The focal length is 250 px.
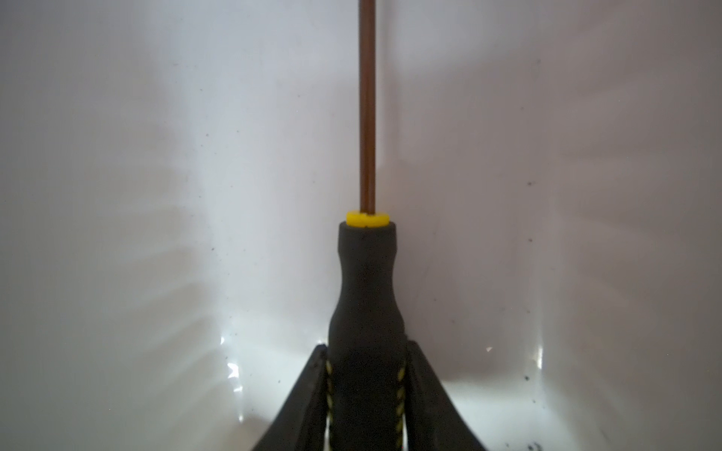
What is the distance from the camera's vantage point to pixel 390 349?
87mm

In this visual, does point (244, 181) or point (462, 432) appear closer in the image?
point (462, 432)

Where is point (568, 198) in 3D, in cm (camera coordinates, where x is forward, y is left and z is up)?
(8.0, -6.5, 0.6)

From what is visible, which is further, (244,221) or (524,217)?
(244,221)

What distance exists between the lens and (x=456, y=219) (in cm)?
9.1

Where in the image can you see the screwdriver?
(365, 281)

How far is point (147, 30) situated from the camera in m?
0.096

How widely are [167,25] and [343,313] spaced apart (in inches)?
4.82

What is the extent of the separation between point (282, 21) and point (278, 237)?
0.245ft

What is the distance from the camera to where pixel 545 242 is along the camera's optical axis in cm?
8.5

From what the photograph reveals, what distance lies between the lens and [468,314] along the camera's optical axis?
97 millimetres

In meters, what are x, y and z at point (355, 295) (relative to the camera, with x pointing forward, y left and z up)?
(0.086, 0.002, -0.024)

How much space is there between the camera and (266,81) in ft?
0.311

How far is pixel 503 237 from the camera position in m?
0.088

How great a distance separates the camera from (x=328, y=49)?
0.290 feet

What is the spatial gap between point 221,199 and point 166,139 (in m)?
0.030

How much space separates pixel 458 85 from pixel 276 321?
0.113 metres

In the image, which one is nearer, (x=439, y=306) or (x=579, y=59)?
(x=579, y=59)
